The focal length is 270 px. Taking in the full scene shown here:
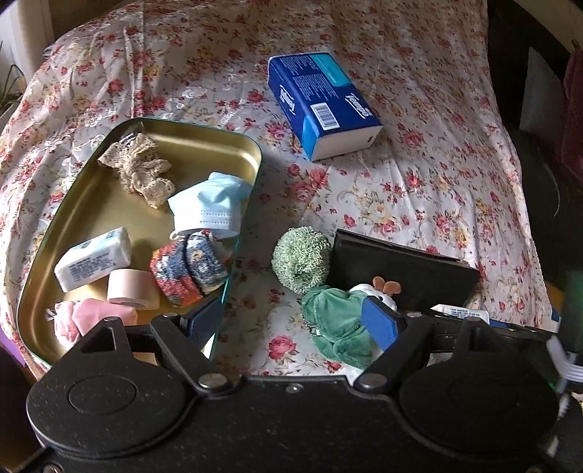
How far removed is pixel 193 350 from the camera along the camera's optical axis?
0.241 feet

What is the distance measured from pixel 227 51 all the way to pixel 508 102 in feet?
3.346

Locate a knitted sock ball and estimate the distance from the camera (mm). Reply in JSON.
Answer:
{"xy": [190, 267], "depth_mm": 206}

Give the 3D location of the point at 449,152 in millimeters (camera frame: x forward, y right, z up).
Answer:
(399, 268, 147)

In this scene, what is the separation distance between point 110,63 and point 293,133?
30.1 centimetres

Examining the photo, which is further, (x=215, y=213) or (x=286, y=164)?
(x=286, y=164)

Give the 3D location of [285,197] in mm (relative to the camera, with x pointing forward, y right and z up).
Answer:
(319, -11, 47)

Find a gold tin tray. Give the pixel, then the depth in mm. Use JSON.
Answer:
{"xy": [204, 136], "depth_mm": 305}

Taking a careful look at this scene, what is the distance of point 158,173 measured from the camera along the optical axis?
0.885 ft

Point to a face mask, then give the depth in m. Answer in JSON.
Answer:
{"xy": [210, 207], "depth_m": 0.224}

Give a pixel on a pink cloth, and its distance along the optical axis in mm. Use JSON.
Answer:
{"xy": [86, 318], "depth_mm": 166}

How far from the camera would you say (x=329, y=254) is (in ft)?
0.815

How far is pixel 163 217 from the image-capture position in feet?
0.875

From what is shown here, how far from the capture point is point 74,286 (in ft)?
0.581

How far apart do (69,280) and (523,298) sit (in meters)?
0.569

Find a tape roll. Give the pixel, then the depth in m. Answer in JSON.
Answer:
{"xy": [131, 289], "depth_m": 0.189}

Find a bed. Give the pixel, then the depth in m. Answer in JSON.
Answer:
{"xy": [419, 182], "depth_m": 0.353}

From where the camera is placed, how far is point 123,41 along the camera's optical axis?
266 millimetres

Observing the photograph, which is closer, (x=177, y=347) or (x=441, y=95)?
(x=177, y=347)

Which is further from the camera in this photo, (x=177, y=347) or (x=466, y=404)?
(x=177, y=347)

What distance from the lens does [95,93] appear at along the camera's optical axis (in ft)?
0.923

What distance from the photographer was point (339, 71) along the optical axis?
32.6cm

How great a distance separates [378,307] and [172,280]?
0.534 ft
